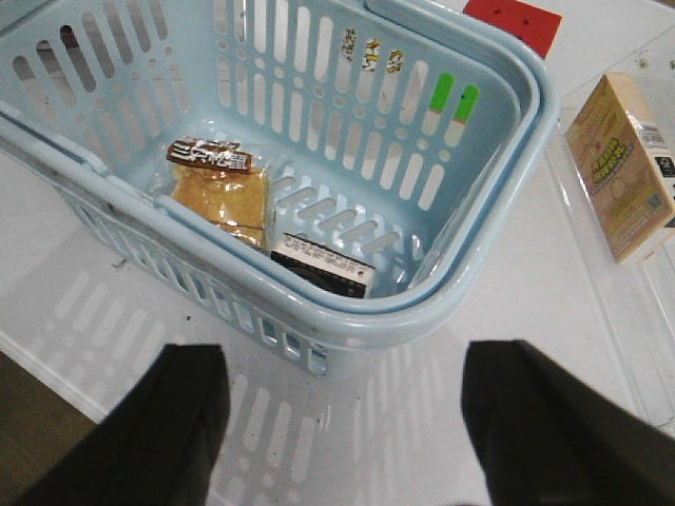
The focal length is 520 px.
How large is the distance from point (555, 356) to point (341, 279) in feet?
0.637

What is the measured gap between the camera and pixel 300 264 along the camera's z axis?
1.176 feet

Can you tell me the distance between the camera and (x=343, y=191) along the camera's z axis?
47.6 cm

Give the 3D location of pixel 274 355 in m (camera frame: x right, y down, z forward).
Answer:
(-0.045, 0.088, 0.396)

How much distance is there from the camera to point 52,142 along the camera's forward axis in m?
0.255

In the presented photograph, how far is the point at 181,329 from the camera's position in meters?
0.400

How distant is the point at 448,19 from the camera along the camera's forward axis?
330 mm

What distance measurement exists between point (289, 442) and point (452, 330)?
15.5cm

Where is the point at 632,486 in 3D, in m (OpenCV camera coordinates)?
(0.038, 0.032, 0.067)

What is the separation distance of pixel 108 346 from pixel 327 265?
0.177m

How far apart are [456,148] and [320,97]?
0.118m

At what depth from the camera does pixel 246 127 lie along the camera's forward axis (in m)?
0.495

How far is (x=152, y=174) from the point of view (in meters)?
0.466

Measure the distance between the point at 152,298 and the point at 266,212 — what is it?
11.2 cm

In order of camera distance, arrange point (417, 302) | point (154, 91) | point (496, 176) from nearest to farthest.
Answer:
point (417, 302) < point (496, 176) < point (154, 91)

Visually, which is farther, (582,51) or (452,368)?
(582,51)

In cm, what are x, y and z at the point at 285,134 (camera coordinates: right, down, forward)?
(-4.5, -9.7, 47.4)

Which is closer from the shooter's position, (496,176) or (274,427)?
(496,176)

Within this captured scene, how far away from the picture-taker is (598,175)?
0.483 metres

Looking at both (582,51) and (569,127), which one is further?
(582,51)

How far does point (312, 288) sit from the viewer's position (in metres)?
0.219

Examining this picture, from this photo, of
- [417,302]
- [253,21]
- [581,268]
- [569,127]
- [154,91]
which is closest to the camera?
[417,302]

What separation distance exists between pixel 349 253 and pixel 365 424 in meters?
0.140
